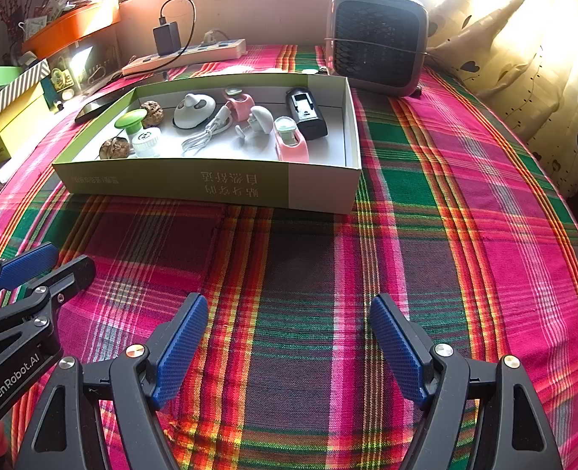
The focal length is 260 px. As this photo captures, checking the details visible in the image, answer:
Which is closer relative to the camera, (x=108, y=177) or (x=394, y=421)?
(x=394, y=421)

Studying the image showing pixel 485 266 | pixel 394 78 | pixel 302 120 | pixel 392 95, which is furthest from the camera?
pixel 392 95

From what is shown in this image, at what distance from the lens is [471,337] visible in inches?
4.21

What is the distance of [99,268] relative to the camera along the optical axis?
0.438ft

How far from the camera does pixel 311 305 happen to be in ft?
0.405

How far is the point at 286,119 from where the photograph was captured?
0.182 meters

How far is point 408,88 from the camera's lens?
0.248 metres

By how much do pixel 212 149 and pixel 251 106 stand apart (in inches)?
2.18

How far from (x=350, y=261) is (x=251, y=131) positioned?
0.144 m

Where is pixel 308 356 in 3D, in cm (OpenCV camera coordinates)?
(0.9, 5.5, 10.8)

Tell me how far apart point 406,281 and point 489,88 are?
0.556 meters

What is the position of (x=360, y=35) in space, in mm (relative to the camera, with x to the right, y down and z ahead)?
(81, -220, 219)

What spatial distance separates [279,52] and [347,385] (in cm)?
50.5

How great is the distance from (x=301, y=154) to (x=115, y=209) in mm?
141

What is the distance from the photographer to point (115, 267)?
0.135 m

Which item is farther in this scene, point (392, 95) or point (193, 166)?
point (392, 95)

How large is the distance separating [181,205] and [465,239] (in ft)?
0.630

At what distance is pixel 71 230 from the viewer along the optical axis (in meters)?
0.152

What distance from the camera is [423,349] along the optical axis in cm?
7.1

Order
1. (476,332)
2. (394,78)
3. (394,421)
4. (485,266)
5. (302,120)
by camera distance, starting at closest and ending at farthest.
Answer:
(394,421) → (476,332) → (485,266) → (302,120) → (394,78)

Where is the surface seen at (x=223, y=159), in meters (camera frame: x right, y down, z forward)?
(-0.035, -0.040, 0.131)

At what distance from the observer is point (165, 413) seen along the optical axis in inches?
3.49

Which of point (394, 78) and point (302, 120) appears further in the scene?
point (394, 78)
